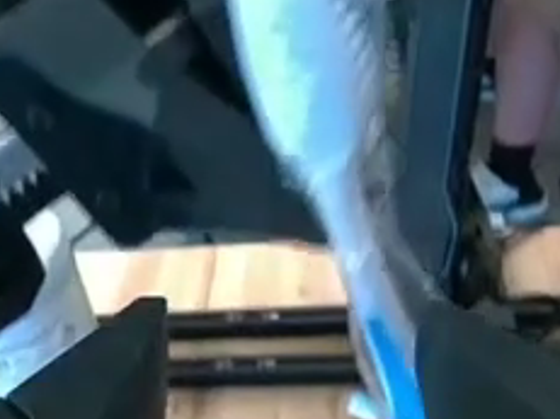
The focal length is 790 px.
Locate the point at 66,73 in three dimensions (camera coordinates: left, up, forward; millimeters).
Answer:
(40, 25, 143)

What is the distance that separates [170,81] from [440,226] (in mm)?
431

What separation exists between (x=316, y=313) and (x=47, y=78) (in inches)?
22.53

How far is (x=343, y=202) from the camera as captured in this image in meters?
0.107

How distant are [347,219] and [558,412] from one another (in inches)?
1.58

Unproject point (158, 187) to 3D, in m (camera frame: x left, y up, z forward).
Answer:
(0.024, 0.004, 0.154)

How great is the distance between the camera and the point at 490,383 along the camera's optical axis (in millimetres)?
90

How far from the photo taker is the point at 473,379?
0.095 m

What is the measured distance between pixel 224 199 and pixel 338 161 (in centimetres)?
4.5

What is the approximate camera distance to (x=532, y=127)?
2030 mm

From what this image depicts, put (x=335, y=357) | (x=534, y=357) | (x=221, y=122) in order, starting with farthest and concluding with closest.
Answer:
(x=335, y=357) → (x=221, y=122) → (x=534, y=357)

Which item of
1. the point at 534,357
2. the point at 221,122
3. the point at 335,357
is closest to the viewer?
the point at 534,357

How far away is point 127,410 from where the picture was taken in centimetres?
7.8

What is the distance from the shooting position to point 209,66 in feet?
0.478

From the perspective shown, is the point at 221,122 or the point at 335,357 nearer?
the point at 221,122

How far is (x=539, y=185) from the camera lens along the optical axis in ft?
7.000

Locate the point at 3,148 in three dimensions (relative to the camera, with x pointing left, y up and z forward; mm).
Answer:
(60, 13, 166)

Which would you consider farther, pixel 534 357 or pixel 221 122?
pixel 221 122

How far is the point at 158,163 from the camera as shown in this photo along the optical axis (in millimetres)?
149

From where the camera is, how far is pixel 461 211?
0.559m

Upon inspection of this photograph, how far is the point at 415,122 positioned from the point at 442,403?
44.1 centimetres

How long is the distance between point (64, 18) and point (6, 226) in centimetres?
5.6
